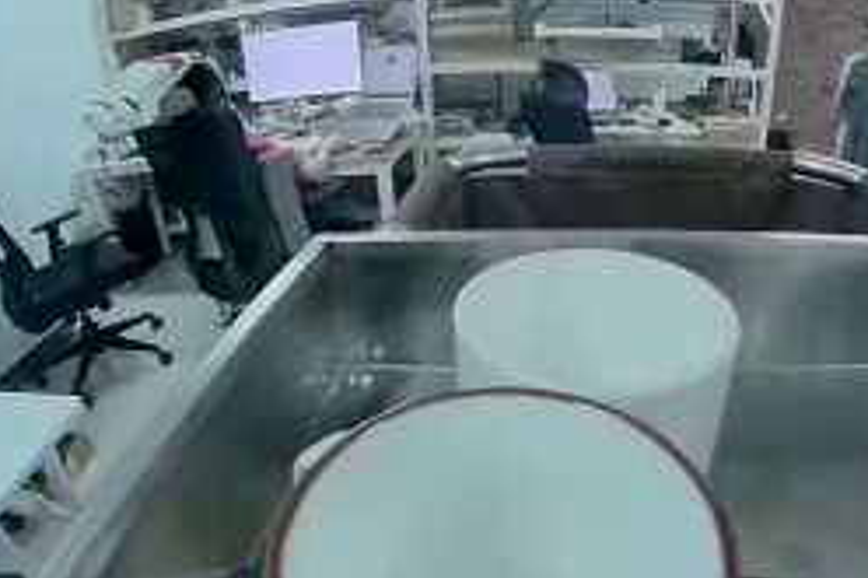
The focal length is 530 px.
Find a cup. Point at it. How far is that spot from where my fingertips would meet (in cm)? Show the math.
Where the fingertips would meet: at (466, 575), depth ≈ 10.7 cm
Cup: at (624, 331), depth ≈ 14.1 cm
Ahead = object depth − fingertip depth = 14.1 − 10.7 = 3.4 cm
Right of the fingertips ≈ 4.1 cm
Down from the fingertips ≈ -5.2 cm
Distance = √(ahead² + right² + down²) = √(3.4² + 4.1² + (-5.2)²) = 7.4 cm
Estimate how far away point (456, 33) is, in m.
2.554
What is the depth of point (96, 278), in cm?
173.8
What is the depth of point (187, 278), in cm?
280.4
